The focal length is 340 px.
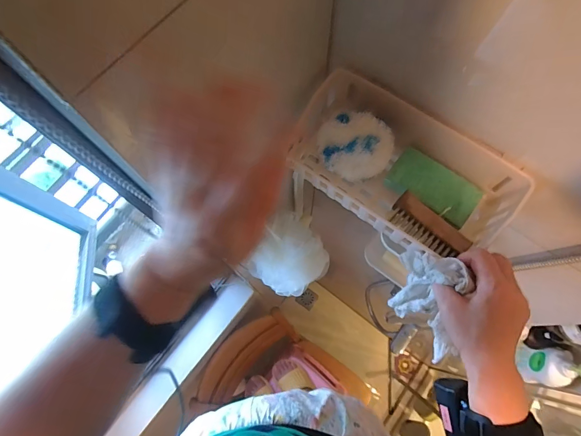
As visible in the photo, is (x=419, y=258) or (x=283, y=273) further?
(x=283, y=273)

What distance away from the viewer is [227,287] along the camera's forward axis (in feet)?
3.368

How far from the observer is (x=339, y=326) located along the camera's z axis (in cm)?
179.0

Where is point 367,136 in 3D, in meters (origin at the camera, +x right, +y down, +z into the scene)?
(0.090, -0.096, 0.398)

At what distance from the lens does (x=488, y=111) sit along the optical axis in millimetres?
674

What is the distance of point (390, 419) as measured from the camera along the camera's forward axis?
1.677m

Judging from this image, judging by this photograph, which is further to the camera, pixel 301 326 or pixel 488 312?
pixel 301 326

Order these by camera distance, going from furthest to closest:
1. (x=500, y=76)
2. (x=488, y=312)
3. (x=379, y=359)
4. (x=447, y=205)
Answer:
1. (x=379, y=359)
2. (x=500, y=76)
3. (x=447, y=205)
4. (x=488, y=312)

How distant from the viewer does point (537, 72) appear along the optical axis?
1.941 feet

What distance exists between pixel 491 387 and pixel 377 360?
61.93 inches

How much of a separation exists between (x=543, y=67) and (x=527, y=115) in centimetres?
8.1

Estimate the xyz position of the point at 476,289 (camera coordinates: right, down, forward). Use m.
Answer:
(0.181, 0.069, 0.332)

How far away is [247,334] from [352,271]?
0.861 m

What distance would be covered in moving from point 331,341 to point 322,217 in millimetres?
651

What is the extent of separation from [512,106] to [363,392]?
1179 mm

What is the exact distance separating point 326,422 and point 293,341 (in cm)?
106.9

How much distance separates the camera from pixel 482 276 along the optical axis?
327mm

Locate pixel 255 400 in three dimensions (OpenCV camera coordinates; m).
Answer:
(-0.045, 0.234, 0.437)

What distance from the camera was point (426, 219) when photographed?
1.289 feet

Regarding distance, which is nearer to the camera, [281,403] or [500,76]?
[281,403]

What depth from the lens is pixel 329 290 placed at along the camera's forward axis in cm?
184.1

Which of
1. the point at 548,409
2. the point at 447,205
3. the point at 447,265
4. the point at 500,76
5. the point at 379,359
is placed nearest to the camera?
the point at 447,265

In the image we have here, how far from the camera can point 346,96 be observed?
0.450 meters
